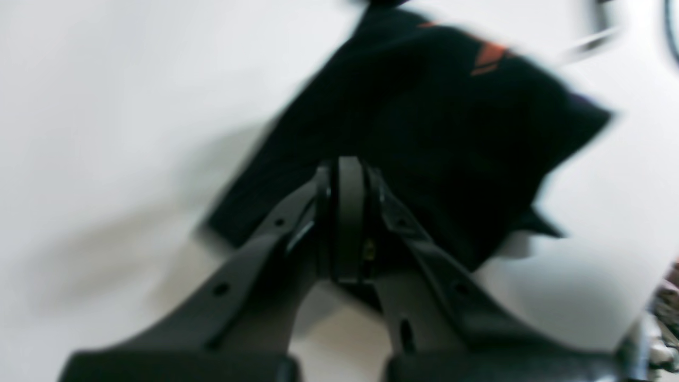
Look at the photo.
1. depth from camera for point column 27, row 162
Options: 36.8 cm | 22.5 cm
22.5 cm
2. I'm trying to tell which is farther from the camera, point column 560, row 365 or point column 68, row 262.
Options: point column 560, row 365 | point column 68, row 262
point column 68, row 262
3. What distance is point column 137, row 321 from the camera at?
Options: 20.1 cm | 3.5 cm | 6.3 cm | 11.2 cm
20.1 cm
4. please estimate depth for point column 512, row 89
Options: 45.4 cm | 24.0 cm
24.0 cm
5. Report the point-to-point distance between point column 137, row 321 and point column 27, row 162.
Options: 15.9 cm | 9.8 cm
15.9 cm
